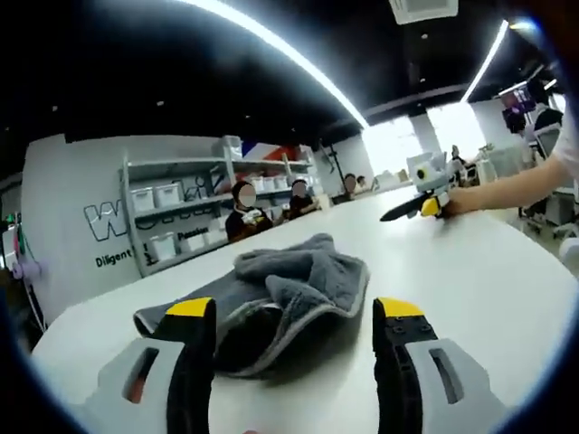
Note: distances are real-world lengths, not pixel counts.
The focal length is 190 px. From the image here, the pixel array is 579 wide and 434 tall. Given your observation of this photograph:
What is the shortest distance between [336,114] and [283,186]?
262.4 cm

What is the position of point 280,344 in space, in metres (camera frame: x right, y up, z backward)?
(-0.008, -0.090, -0.113)

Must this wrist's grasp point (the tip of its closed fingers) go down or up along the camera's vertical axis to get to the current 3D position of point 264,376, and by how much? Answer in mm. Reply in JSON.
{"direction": "down", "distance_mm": 76}

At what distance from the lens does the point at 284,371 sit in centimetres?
11.5

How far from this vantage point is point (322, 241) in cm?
37.4

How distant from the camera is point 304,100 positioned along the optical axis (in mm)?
3452

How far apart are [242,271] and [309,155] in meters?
5.560

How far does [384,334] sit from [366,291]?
14.8 centimetres

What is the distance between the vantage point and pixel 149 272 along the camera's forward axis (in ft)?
4.926

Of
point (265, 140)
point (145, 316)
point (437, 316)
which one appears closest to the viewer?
point (437, 316)

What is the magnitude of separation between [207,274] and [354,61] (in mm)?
3673

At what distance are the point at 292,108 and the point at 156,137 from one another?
8.936ft

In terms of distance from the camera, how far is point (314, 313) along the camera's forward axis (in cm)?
12.2

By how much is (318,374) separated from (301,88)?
3.777 meters

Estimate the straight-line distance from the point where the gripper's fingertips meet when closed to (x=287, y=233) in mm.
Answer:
816

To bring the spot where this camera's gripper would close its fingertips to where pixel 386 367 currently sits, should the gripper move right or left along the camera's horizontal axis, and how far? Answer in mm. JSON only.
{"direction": "right", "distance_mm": 42}

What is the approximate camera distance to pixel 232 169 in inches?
103.09

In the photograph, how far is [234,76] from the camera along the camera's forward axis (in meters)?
2.087

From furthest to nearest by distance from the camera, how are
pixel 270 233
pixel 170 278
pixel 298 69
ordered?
pixel 298 69, pixel 270 233, pixel 170 278

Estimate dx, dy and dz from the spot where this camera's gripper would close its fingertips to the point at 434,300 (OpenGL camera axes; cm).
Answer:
(13.7, -2.9, -0.7)

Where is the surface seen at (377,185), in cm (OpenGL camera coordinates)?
(166.1, 60.4, -347.9)

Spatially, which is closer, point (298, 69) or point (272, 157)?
point (298, 69)

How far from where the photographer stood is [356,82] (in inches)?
122.11

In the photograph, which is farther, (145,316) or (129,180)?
(129,180)

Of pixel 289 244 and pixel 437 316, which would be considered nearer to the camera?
pixel 437 316

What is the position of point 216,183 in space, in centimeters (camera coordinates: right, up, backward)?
(-133.8, 57.3, -315.8)

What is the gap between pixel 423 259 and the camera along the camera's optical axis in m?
0.218
